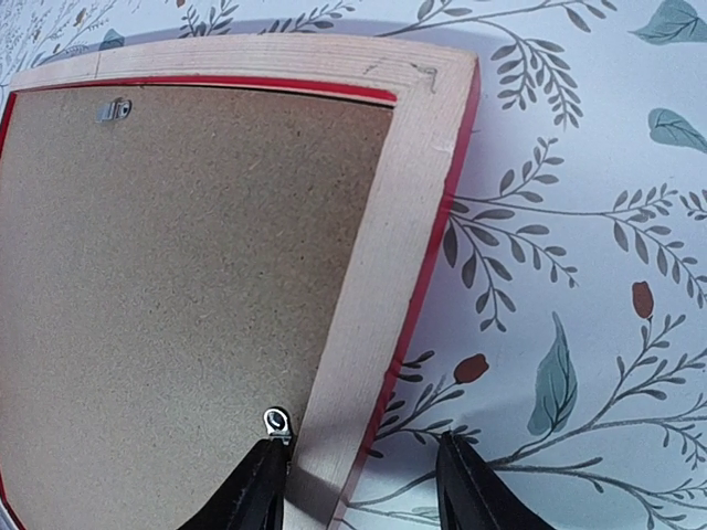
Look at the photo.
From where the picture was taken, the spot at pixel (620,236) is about 80 mm away.
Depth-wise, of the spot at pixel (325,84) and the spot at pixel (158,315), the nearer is the spot at pixel (325,84).
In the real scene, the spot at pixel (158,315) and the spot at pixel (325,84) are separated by 93 mm, point to point.
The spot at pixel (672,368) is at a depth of 74 mm.
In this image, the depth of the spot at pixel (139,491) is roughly 126 mm.
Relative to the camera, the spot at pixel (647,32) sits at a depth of 74 mm.
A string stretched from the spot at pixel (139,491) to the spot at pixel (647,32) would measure 254 mm.
